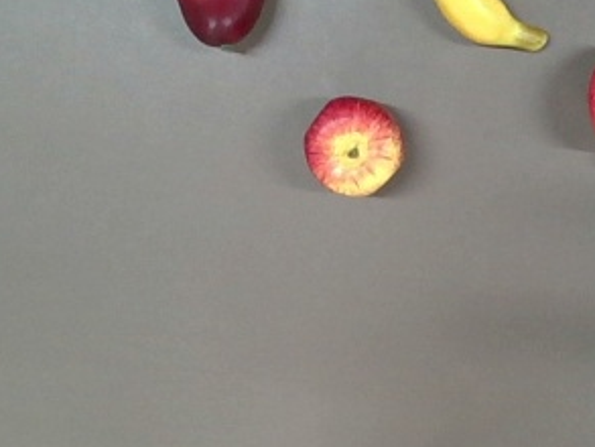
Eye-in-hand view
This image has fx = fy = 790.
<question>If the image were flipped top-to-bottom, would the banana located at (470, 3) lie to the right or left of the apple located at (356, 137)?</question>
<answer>right</answer>
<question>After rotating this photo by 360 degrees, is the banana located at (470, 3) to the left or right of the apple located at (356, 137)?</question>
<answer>right</answer>
